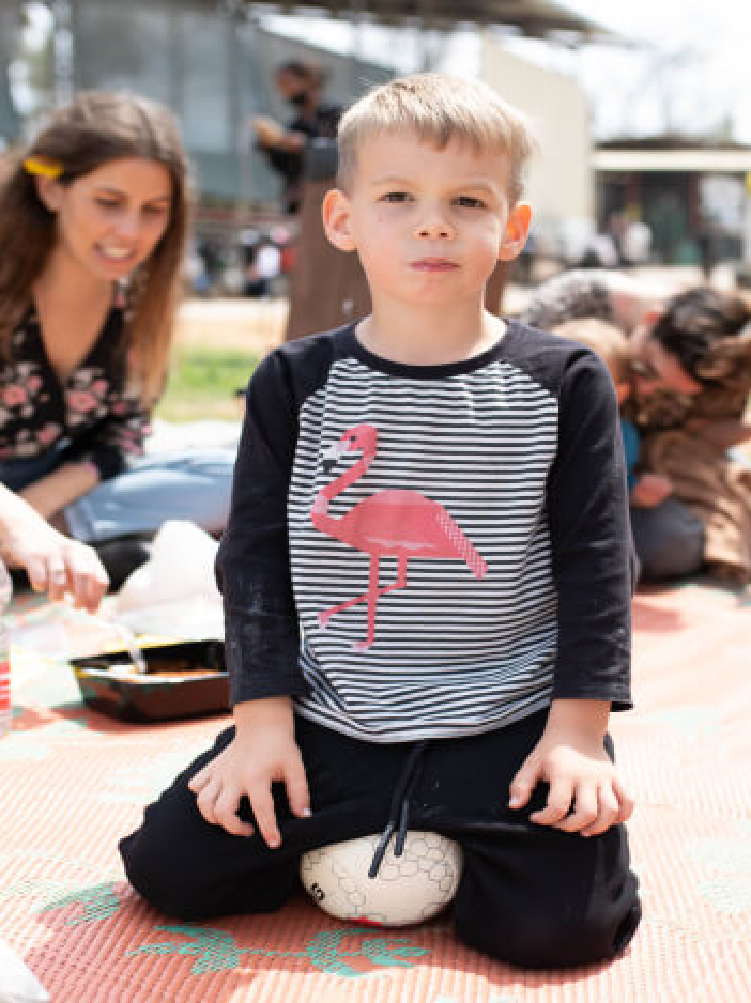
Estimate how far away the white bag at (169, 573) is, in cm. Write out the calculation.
Edge pixels: (172, 520), (172, 639)
Real span ≈ 28.5 cm
Apparent span = 639 - 520 = 119 px
Focal length ≈ 1390 px
Distance from the camera = focal length · real span / apparent span = 1390 · 28.5 / 119 = 332.9 cm
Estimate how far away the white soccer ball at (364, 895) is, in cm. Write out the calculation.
Edge pixels: (302, 885), (461, 870)
Real span ≈ 20.6 cm
Apparent span = √((461 - 302)² + (885 - 870)²) = 160 px
Distance from the camera = focal length · real span / apparent span = 1390 · 20.6 / 160 = 179.0 cm
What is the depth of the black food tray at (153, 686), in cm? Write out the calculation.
Edge pixels: (80, 695), (228, 674)
Real span ≈ 29.3 cm
Apparent span = √((228 - 80)² + (695 - 674)²) = 149 px
Distance from the camera = focal length · real span / apparent span = 1390 · 29.3 / 149 = 273.3 cm
